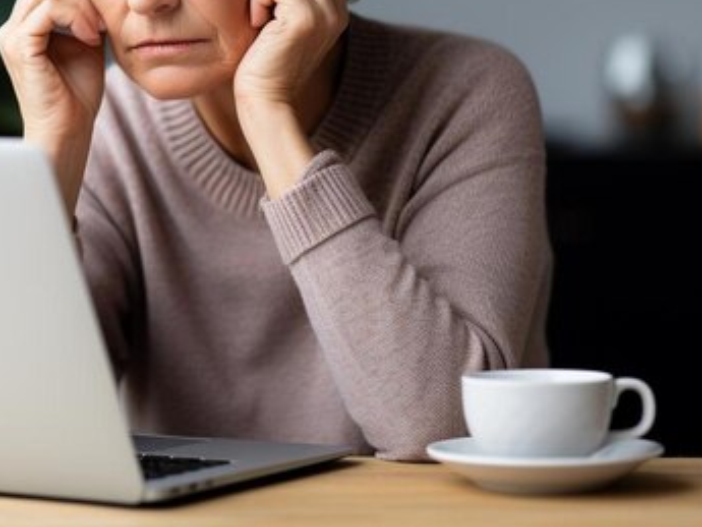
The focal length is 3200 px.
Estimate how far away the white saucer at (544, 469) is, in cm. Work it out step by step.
Opposite edges: (427, 454), (661, 455)
Real span ≈ 14.3 cm
Apparent span = √((661 - 427)² + (455 - 454)²) = 234 px
Depth = focal length × real span / apparent span = 3200 × 14.3 / 234 = 195.6 cm
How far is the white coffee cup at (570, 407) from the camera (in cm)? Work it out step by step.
Opposite edges: (462, 412), (657, 412)
Real span ≈ 12.0 cm
Apparent span = 657 - 462 = 195 px
Depth = focal length × real span / apparent span = 3200 × 12.0 / 195 = 196.9 cm
